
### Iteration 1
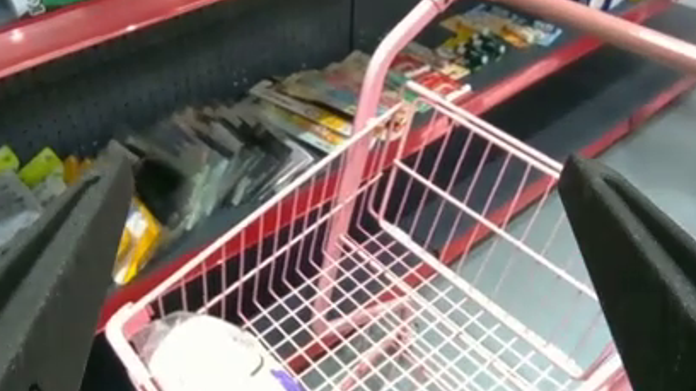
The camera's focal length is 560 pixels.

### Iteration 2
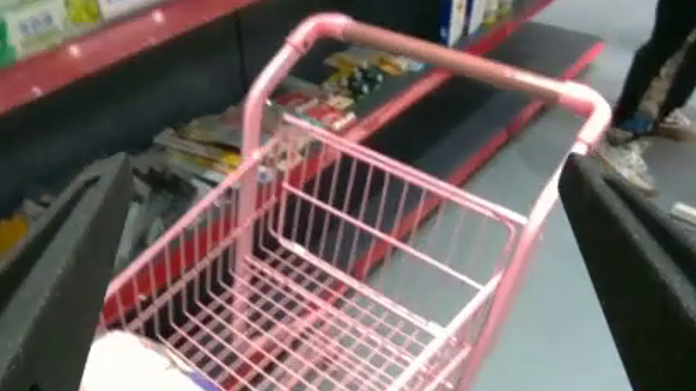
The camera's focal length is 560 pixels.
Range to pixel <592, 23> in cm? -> 279.0 cm
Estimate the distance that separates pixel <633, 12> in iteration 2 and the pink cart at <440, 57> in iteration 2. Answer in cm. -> 259.2 cm
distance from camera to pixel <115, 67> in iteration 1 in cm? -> 88.8 cm
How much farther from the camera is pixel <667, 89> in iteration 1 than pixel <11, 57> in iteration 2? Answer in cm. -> 123.4 cm
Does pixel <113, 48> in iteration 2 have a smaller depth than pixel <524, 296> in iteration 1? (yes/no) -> yes
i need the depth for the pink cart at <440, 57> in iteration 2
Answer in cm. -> 74.1 cm
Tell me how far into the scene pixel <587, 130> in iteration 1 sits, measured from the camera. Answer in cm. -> 173.6 cm
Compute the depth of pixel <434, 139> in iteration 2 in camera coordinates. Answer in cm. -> 188.9 cm
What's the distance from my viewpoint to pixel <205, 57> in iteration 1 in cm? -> 99.1 cm
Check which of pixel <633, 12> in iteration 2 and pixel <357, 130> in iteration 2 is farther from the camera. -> pixel <633, 12> in iteration 2
